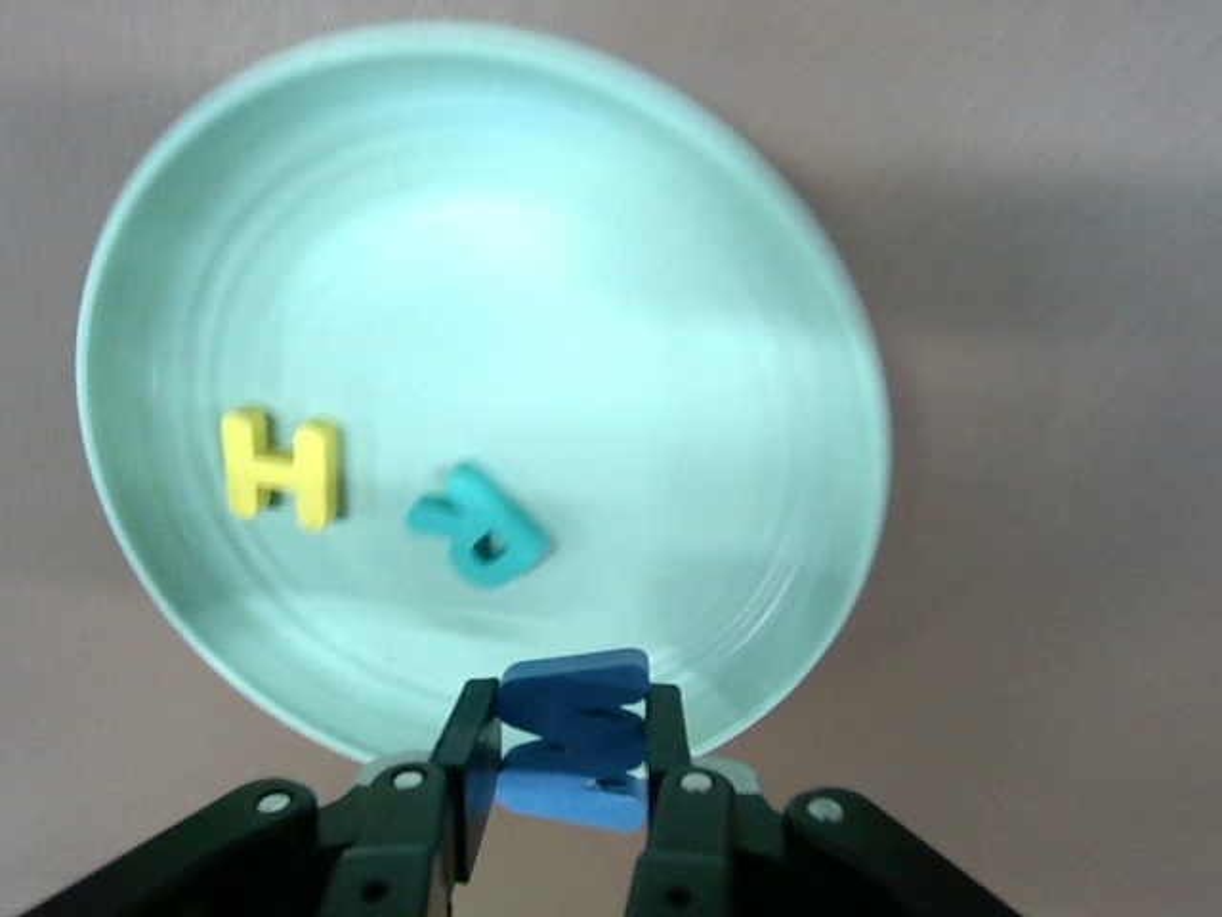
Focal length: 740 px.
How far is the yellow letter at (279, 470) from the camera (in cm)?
20.7
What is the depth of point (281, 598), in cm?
22.4
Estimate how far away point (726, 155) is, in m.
0.150
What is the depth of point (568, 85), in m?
0.150
